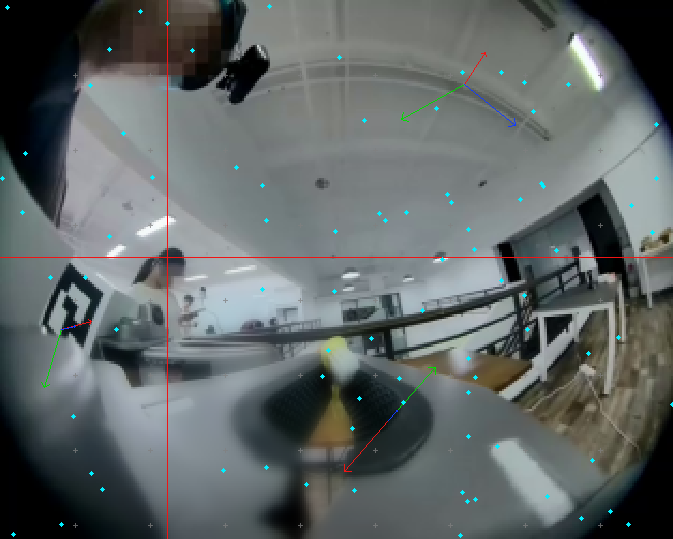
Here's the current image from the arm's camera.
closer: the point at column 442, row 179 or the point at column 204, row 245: point at column 442, row 179
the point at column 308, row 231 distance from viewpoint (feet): 13.6
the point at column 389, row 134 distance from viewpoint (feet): 6.3
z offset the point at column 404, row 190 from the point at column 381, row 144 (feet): 3.4
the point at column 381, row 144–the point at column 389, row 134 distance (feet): 0.7
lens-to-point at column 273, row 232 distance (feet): 9.3
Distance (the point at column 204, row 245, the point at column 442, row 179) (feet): 21.4
